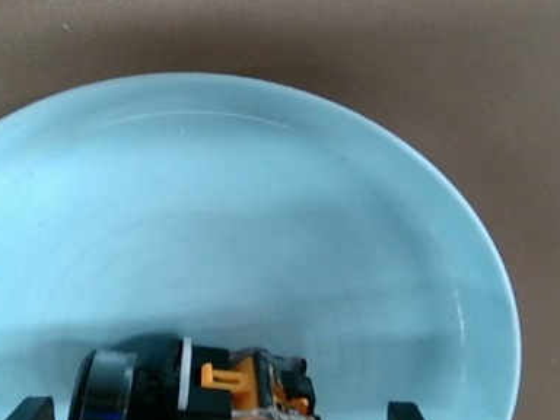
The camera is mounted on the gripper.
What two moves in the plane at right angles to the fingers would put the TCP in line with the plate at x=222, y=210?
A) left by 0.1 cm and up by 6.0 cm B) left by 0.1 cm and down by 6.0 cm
A
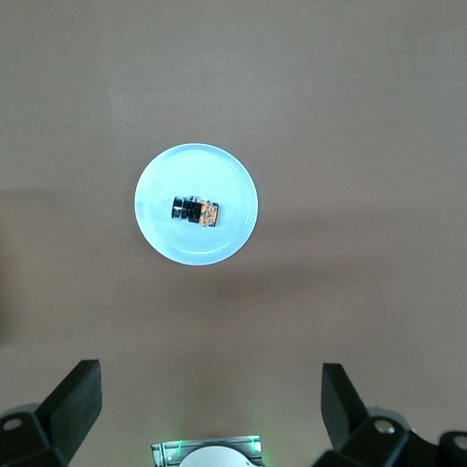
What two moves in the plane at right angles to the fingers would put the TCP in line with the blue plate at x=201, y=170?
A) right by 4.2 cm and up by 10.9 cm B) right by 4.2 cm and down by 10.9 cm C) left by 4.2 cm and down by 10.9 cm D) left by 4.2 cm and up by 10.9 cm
D
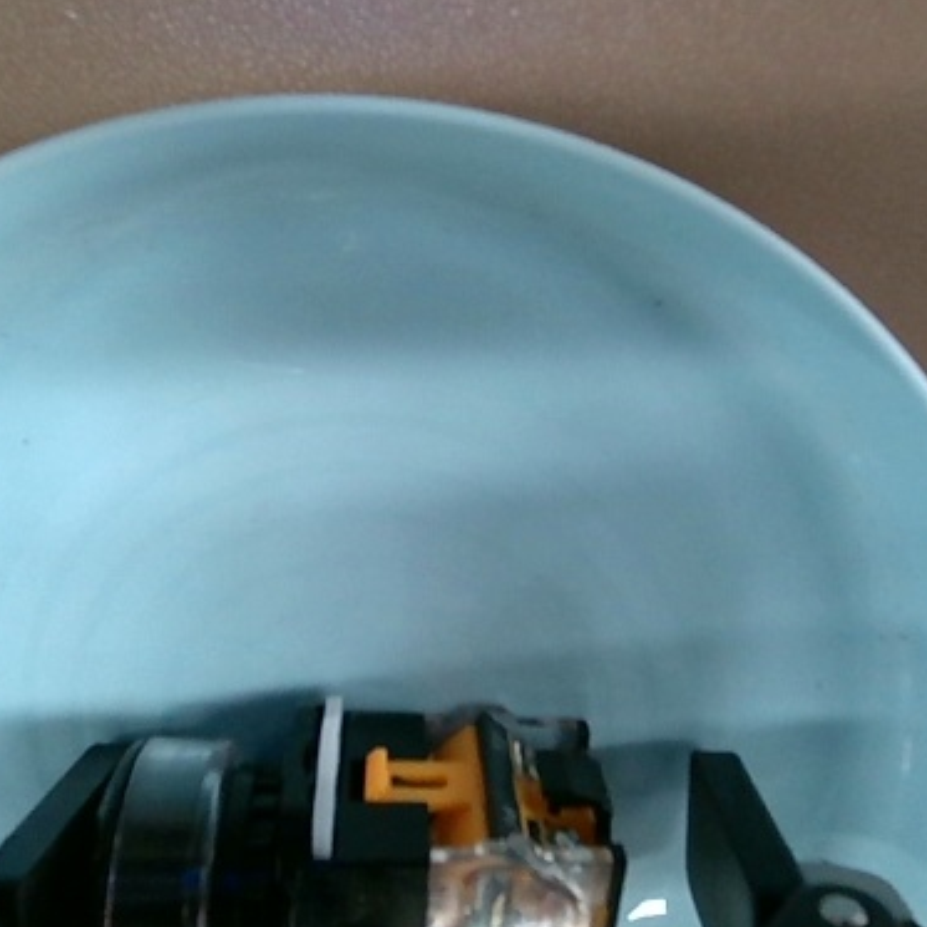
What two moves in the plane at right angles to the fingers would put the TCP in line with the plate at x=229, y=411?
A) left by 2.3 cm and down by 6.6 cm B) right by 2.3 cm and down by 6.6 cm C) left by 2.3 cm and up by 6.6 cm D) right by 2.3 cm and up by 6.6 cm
C
